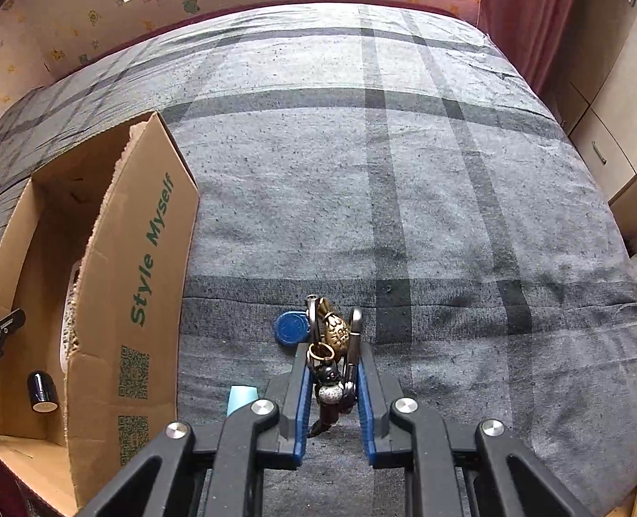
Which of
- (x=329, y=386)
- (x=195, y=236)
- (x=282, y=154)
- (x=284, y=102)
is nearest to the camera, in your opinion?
(x=329, y=386)

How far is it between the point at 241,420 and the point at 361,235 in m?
0.200

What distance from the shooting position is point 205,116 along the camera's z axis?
353 millimetres

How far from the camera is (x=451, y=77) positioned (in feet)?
1.280

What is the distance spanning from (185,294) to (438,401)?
8.80 inches

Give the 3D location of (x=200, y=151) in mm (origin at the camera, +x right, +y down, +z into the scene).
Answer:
(-145, -133, 315)

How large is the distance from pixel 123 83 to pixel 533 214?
32.84 inches

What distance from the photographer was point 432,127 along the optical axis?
0.322 m

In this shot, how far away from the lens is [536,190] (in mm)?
269

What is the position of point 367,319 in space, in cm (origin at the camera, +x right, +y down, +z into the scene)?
(3.8, 4.7, 21.5)

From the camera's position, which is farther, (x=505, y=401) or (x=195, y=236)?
(x=195, y=236)

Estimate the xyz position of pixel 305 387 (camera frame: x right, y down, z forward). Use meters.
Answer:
(-0.005, 0.043, 0.088)

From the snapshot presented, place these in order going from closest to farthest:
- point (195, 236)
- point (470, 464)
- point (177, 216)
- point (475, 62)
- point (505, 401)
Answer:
1. point (470, 464)
2. point (505, 401)
3. point (177, 216)
4. point (195, 236)
5. point (475, 62)

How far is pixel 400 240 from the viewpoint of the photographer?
0.244m

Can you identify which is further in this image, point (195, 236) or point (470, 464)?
point (195, 236)

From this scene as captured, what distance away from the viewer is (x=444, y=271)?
0.227m

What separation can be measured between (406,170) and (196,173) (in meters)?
0.231

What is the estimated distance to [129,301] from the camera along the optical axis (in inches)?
6.03

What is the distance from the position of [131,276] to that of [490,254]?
293 millimetres

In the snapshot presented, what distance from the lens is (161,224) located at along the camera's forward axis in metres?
0.202

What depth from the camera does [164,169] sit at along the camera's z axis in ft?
0.673

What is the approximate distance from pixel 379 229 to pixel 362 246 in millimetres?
23

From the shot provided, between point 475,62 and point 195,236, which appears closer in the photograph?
point 195,236
